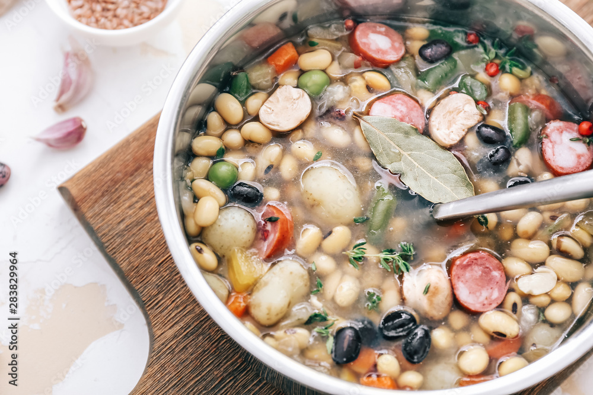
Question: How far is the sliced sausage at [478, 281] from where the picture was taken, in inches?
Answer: about 10.5 in

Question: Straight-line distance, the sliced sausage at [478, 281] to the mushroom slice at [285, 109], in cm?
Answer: about 10.3 cm

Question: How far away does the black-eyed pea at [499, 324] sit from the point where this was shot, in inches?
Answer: about 10.3 in

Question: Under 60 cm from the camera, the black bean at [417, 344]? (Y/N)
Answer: Y

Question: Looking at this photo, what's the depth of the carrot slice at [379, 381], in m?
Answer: about 0.259 m

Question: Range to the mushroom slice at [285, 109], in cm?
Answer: about 28.3 cm

